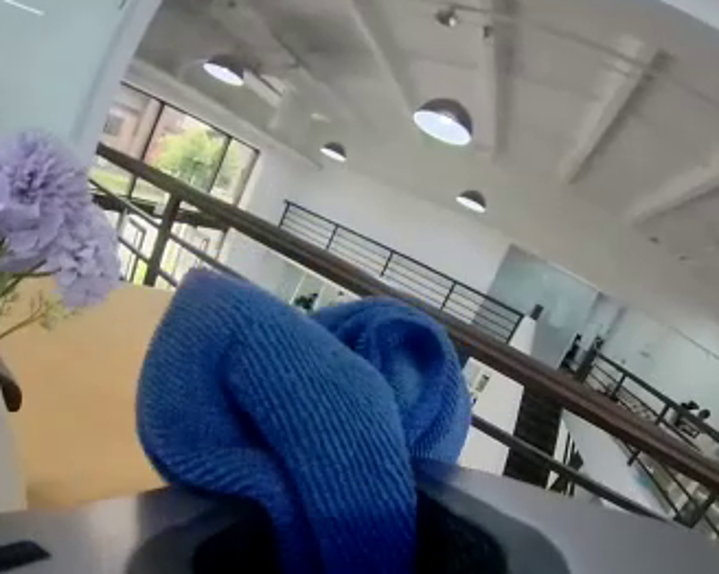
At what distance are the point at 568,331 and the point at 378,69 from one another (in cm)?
612.6

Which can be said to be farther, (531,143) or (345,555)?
(531,143)

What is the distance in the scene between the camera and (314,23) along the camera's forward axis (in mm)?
3631

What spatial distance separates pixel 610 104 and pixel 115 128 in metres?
6.862

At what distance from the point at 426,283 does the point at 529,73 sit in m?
4.148

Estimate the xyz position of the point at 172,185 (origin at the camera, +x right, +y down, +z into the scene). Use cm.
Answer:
(-84.1, -46.2, 134.6)

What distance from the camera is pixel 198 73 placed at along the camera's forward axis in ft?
13.948

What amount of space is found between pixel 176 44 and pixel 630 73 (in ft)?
18.142

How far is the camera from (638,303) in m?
5.206

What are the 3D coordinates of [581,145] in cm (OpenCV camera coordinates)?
(310.4, -198.8, 395.4)

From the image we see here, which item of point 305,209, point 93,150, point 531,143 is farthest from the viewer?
point 305,209

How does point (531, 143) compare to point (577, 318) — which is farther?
point (577, 318)

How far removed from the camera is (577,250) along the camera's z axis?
5549 mm

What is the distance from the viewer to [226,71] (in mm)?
3314

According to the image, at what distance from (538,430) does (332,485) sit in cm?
617.6

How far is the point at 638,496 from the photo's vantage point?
2271 mm

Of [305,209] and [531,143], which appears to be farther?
[305,209]

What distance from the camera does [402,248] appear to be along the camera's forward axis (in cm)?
668.1

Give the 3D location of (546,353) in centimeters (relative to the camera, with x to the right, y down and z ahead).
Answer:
(393.6, 139.3, 637.1)

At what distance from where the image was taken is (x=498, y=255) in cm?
608.0

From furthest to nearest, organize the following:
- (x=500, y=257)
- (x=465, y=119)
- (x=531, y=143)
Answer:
(x=500, y=257)
(x=531, y=143)
(x=465, y=119)

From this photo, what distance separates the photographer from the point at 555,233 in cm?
563.8

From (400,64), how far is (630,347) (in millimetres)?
6686
